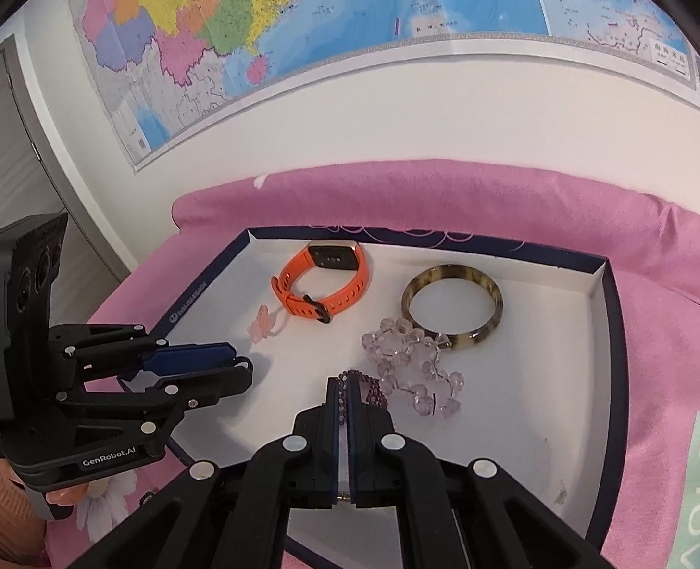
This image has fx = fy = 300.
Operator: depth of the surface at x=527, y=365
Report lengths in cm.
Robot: 12.9cm, roughly.
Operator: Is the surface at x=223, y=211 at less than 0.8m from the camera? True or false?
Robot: true
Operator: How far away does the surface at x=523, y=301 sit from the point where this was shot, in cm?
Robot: 15.7cm from the camera.
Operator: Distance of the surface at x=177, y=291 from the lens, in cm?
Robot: It's 29.4cm away.
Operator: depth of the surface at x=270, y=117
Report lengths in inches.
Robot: Roughly 11.5in.
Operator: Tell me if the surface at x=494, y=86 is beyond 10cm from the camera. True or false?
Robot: true
